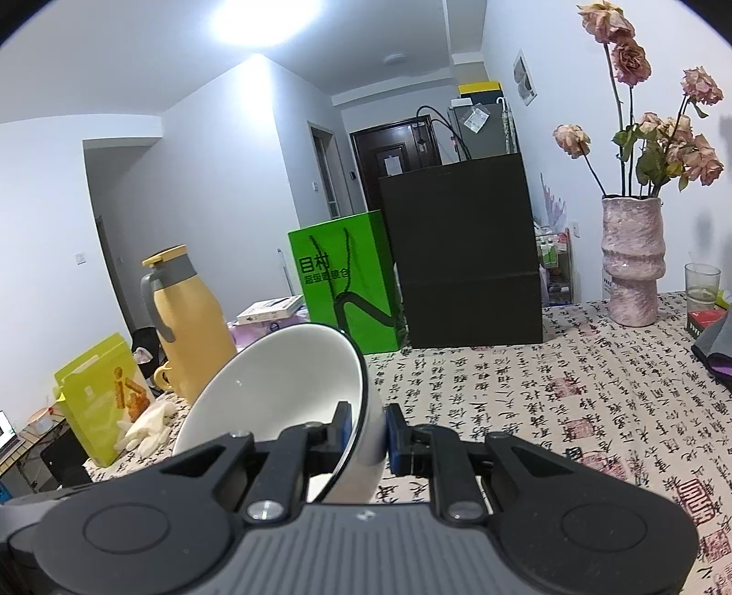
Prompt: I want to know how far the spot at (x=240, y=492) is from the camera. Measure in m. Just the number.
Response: 0.076

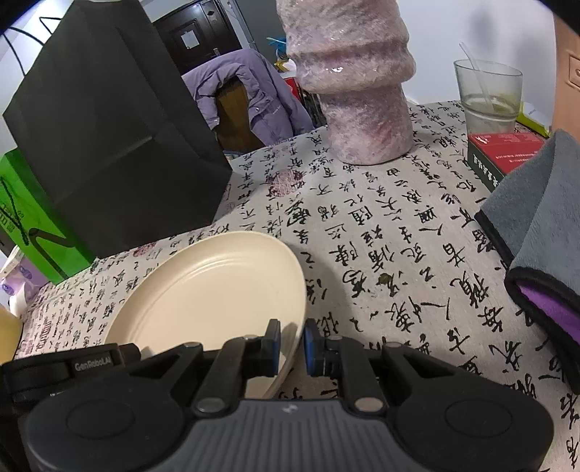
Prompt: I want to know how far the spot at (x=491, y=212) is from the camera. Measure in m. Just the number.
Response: 0.162

